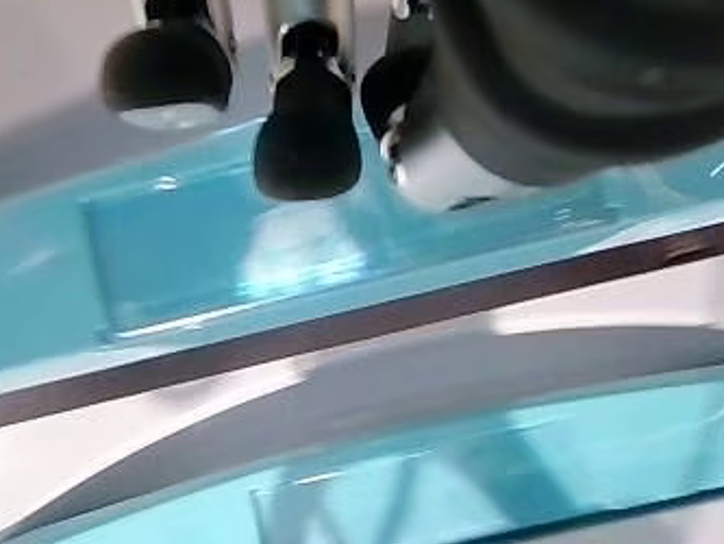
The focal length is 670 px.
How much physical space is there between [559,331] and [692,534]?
0.222 feet

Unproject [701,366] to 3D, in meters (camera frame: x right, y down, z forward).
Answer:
(0.107, 0.029, 0.212)

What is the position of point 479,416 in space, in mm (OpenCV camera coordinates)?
(35, 42, 198)

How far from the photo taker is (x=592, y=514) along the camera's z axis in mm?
198

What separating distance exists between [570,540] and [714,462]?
48 mm

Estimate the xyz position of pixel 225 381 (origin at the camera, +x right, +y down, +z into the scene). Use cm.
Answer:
(-4.5, 3.5, 21.9)

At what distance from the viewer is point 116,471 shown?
0.216 meters

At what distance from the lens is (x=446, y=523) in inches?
7.76

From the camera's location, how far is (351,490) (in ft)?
0.647

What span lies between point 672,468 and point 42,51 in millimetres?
275

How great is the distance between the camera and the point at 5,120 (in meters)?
0.263

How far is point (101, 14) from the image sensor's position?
0.879ft

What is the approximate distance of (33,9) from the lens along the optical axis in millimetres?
274

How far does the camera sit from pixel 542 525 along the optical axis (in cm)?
19.8

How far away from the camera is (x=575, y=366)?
0.700ft

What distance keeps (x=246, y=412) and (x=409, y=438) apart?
0.056 m
